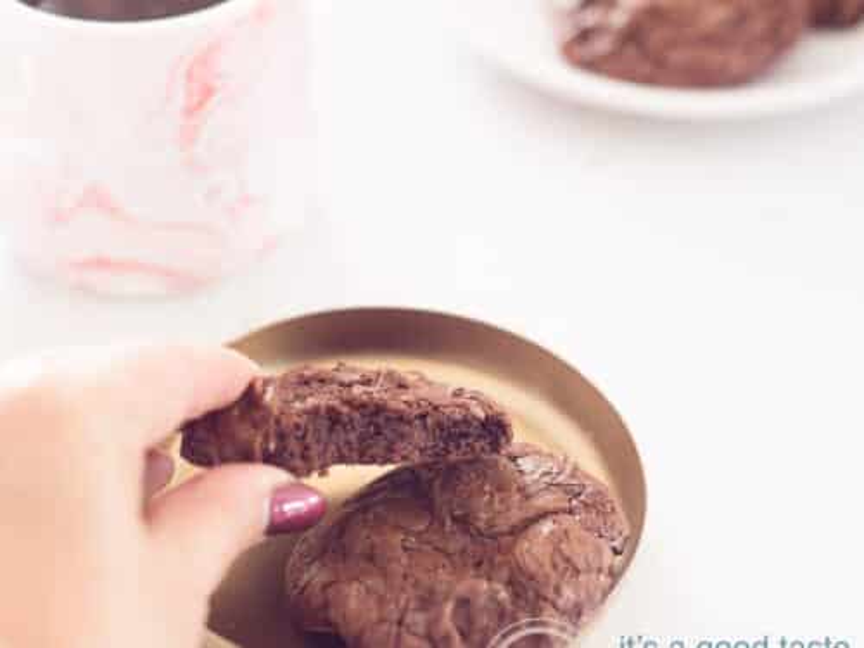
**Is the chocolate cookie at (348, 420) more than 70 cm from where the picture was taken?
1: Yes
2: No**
2

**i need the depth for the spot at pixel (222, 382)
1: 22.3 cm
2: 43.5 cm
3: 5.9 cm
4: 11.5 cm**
2

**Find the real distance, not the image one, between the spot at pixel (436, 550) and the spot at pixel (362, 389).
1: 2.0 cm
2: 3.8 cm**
2

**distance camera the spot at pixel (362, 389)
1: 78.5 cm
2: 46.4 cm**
2

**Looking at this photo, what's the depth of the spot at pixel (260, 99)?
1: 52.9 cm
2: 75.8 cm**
1

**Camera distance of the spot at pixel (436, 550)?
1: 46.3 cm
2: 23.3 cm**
1

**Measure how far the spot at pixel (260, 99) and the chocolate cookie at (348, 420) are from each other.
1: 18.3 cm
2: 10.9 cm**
2

